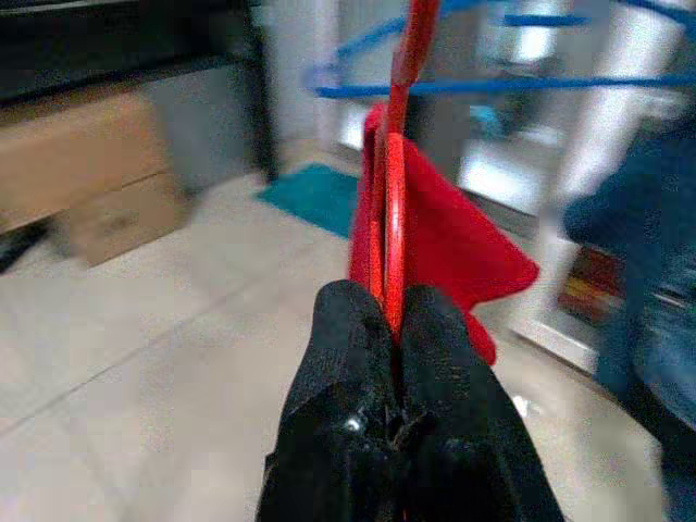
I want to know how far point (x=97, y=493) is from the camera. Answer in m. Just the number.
0.80

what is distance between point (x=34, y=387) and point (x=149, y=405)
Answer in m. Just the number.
0.26

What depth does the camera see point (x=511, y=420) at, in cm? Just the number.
6

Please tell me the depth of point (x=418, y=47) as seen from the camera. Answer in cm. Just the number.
8

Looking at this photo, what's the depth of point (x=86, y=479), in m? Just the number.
0.82

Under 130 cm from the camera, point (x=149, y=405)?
yes

